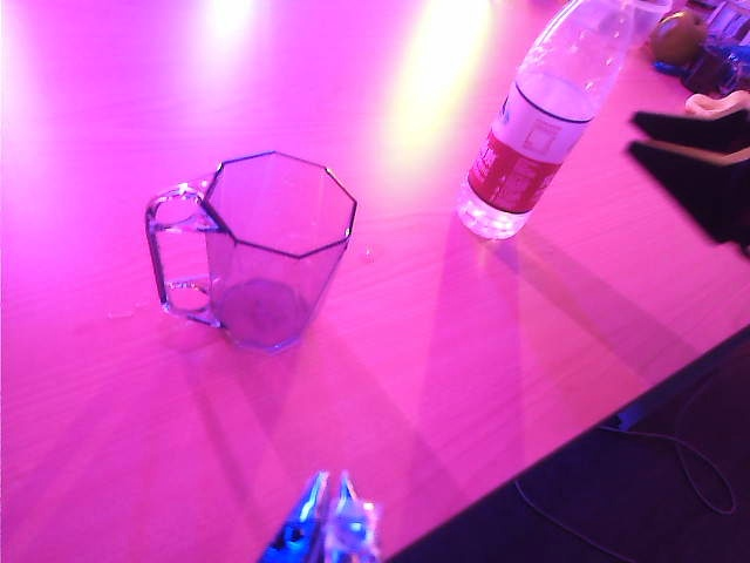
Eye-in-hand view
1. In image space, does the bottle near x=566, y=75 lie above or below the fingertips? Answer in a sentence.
In the photo, the bottle near x=566, y=75 is above the fingertips.
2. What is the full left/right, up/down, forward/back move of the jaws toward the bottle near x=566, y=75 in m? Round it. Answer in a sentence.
In the end effector's own frame, reaching the bottle near x=566, y=75 takes a move of 0.12 m right, 0.03 m up and 0.30 m forward.
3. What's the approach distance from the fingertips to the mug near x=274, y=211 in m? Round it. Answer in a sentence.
Along the gripper's pointing direction, the mug near x=274, y=211 lies ahead of the fingertips by 0.24 m.
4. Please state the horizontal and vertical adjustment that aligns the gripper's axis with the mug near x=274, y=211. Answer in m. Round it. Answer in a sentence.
To center the mug near x=274, y=211 on the tool axis, the gripper moves 0.06 m left and 0.04 m down.
